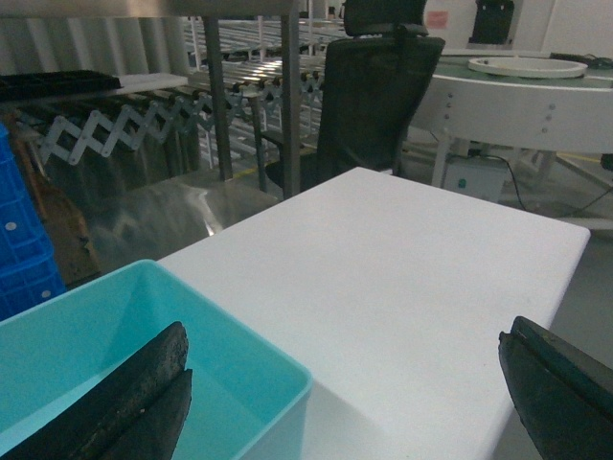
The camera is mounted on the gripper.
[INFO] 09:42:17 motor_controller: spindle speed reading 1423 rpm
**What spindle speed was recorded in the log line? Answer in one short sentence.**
The recorded spindle speed was 1423 rpm.

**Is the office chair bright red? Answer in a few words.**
No, it is black.

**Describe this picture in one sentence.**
A turquoise open box sits on a white tabletop between two dark gripper fingers, with a black office chair, a conveyor and a round table in the background.

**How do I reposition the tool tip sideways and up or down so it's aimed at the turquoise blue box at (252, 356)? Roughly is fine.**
0.06 m to the left, 0.17 m down.

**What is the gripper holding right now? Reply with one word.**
Nothing

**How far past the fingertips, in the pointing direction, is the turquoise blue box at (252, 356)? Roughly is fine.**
0.15 m.

